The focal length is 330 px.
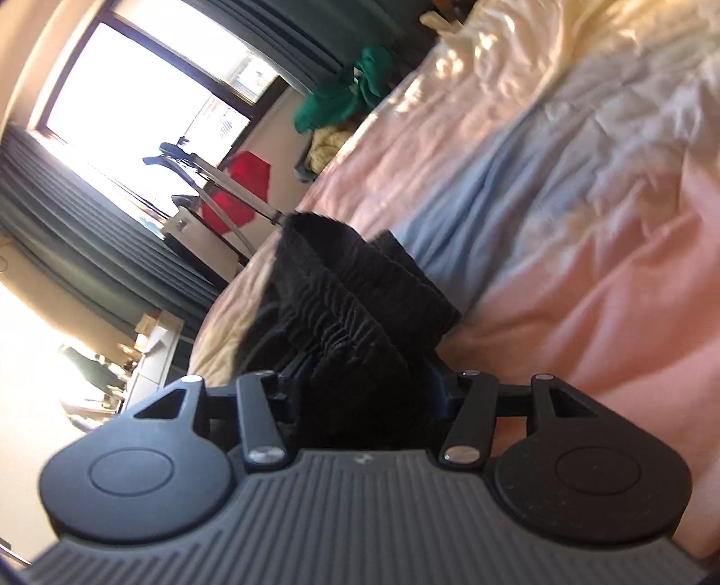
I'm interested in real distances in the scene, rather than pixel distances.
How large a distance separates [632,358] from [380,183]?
0.427 meters

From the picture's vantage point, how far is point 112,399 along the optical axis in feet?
4.454

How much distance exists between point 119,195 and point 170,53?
884mm

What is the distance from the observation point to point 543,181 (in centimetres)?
23.4

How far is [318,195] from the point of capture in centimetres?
62.4

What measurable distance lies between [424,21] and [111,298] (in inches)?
90.53

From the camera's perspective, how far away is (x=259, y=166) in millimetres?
1366

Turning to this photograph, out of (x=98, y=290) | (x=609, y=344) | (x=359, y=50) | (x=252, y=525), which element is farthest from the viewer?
(x=98, y=290)

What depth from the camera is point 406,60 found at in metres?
1.111

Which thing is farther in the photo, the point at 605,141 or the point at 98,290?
the point at 98,290

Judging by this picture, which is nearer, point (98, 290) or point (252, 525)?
point (252, 525)

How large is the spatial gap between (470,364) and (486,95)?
37.9 centimetres

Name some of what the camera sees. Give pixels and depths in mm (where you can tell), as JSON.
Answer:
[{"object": "bed cover", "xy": [563, 203], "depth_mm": 205}, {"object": "gathered waistband", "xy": [342, 293]}]

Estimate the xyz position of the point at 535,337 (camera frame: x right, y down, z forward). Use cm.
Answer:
(9.9, 3.4, 17.8)

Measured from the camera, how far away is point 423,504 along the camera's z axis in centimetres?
4.4

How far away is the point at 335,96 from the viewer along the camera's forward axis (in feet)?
4.523

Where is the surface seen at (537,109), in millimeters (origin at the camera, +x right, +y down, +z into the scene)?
(179, -180, 287)

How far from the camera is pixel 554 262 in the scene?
19.1 centimetres
